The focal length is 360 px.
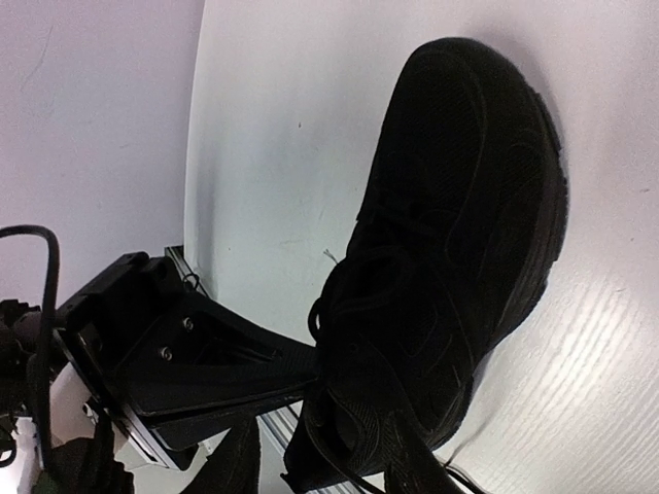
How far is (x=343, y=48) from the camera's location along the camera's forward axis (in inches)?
10.17

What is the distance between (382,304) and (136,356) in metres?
0.109

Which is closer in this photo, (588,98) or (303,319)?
(588,98)

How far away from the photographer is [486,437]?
20.5 centimetres

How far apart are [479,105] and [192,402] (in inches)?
6.49

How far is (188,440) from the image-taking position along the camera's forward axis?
5.23 inches

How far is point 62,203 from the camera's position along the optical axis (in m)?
0.505

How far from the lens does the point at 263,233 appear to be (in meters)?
0.405

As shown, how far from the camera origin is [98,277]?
0.143m

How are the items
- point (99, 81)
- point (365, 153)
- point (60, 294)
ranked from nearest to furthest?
point (365, 153) < point (99, 81) < point (60, 294)

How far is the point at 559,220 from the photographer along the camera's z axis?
5.78 inches

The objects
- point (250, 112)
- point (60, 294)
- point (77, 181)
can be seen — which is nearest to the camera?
point (250, 112)

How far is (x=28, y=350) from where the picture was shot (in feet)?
0.493

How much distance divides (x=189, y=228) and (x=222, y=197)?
0.185 metres

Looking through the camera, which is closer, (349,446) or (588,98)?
(588,98)

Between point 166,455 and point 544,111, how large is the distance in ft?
0.800

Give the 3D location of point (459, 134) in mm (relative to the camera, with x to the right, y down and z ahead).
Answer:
(56, -46, 132)

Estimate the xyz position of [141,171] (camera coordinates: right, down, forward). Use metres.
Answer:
(-0.325, -0.138, 0.573)

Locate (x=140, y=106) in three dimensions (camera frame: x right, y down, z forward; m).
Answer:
(-0.307, -0.239, 0.515)

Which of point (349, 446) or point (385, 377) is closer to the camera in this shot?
point (385, 377)

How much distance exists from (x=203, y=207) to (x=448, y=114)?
0.488 m

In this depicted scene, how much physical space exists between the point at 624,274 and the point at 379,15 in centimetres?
23.3

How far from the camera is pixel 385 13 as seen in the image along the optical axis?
0.217 meters
